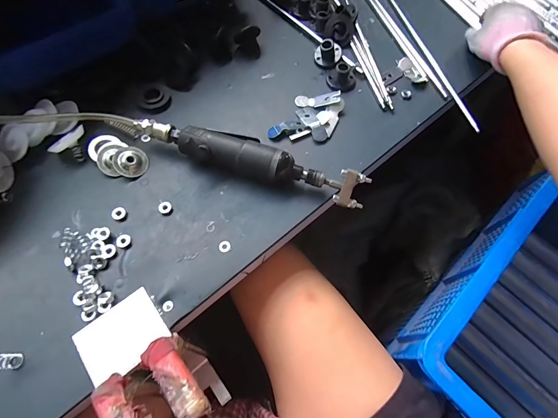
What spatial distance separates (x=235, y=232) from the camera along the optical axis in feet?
1.16

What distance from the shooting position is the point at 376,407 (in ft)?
1.14

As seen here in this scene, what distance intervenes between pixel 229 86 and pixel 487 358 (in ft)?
2.40

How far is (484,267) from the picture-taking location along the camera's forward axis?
41.9cm

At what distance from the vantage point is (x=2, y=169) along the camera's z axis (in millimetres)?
365

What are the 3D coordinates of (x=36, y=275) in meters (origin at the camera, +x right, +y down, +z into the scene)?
(-0.261, 0.072, 0.340)

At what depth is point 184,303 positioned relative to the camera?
0.32 meters

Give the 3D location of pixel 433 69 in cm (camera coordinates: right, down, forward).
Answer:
(24.0, -21.6, 46.8)

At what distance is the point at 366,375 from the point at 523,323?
20.58 inches

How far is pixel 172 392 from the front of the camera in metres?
0.26

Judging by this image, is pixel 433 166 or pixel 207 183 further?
pixel 433 166

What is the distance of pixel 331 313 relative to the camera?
0.38 m

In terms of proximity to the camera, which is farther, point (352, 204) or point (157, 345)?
point (352, 204)

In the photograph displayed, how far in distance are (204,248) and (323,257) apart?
0.44 m

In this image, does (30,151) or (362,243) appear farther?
(362,243)

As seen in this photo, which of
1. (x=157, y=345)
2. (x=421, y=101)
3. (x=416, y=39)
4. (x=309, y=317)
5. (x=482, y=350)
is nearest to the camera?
(x=157, y=345)

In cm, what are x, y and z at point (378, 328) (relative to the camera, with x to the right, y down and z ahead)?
(22.3, 26.6, 68.2)

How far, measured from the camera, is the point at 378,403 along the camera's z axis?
34.9 centimetres

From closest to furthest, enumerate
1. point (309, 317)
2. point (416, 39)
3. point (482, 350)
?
point (309, 317)
point (416, 39)
point (482, 350)

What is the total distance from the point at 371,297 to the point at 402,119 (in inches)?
17.08

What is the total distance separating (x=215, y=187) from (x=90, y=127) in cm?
18.2

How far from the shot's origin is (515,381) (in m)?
0.61

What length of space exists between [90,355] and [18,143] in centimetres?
27.2
